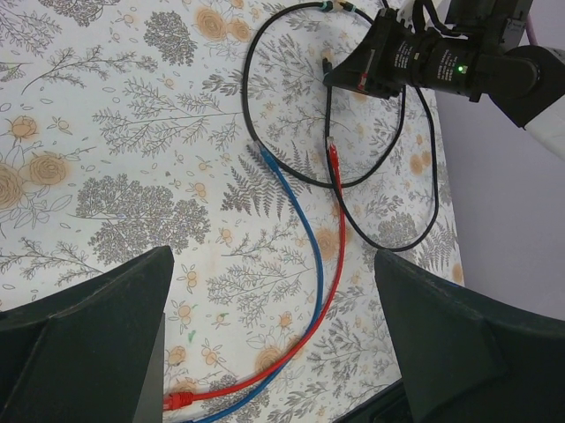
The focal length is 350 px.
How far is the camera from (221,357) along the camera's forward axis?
37.4 centimetres

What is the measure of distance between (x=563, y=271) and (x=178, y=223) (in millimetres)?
664

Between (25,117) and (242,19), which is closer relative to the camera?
(25,117)

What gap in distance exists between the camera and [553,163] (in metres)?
0.599

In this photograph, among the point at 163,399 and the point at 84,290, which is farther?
the point at 163,399

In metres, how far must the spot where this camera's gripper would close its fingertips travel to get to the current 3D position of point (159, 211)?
0.235

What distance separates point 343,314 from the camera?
489 millimetres

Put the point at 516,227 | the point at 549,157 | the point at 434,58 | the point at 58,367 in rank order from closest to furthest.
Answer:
the point at 58,367
the point at 434,58
the point at 549,157
the point at 516,227

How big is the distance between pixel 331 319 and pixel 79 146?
1.199 ft

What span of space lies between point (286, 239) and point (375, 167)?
0.711 feet

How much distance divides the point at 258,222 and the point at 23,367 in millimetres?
360

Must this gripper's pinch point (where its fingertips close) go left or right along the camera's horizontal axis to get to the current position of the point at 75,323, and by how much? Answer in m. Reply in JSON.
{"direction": "left", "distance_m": 0.045}

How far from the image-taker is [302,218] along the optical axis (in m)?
0.459

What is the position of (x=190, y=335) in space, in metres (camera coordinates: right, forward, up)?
(-0.088, 0.357, -0.125)

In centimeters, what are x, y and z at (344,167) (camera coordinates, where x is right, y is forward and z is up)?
(10.4, 52.1, 7.0)

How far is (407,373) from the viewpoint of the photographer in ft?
0.369

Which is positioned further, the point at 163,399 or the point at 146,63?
the point at 146,63

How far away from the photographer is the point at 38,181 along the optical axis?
29.4 cm

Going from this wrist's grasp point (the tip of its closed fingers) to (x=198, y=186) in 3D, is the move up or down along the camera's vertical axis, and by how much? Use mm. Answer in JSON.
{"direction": "up", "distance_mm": 49}

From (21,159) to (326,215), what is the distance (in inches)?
13.86

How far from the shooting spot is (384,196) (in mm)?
572

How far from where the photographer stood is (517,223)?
0.650 m

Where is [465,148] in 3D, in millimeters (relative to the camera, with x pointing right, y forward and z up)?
(391, 707, 137)

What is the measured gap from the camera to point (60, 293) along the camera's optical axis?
9.2 centimetres

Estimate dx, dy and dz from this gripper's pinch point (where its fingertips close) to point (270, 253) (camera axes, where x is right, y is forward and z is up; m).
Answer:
(-0.005, 0.278, -0.030)

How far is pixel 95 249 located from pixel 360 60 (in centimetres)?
39.0

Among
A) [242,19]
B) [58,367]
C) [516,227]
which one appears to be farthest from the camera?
[516,227]
